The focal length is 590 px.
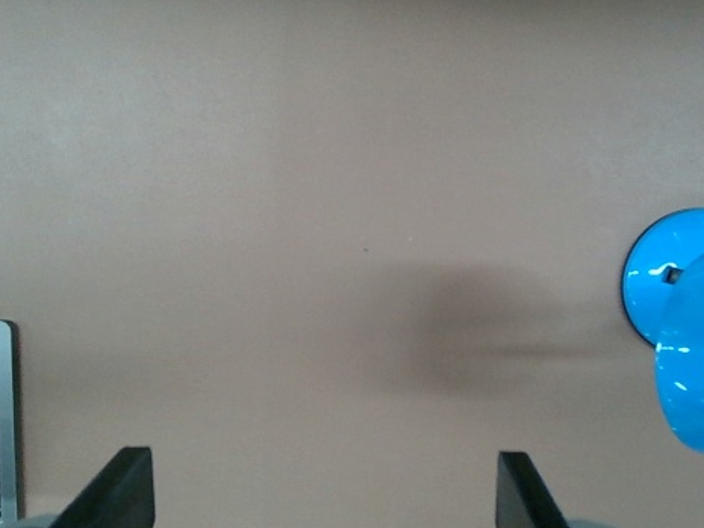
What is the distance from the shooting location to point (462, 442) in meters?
0.564

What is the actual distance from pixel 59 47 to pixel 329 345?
14.42 inches

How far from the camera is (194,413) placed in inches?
22.21

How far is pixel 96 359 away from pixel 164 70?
0.276 meters

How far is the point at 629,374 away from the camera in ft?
1.821

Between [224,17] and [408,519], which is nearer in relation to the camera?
[224,17]

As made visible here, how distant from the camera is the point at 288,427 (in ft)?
1.852

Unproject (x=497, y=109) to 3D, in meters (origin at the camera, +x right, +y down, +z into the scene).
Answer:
(0.133, -0.141, 0.529)

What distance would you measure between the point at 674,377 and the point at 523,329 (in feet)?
0.779

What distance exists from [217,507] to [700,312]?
1.520 feet

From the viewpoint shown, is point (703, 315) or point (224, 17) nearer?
point (703, 315)

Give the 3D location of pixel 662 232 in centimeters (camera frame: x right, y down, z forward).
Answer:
(29.0, -3.0, 53.5)

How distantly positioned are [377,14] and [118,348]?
1.284ft

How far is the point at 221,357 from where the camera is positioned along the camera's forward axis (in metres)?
0.558

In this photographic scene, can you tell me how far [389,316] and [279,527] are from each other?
234 mm

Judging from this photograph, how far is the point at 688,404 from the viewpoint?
1.018 ft

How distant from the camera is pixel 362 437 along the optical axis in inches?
22.23

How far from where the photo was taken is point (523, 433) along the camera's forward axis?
562 mm

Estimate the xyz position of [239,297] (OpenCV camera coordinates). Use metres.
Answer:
(-0.104, 0.031, 0.551)

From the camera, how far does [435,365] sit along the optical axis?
556 mm

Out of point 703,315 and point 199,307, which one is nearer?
point 703,315
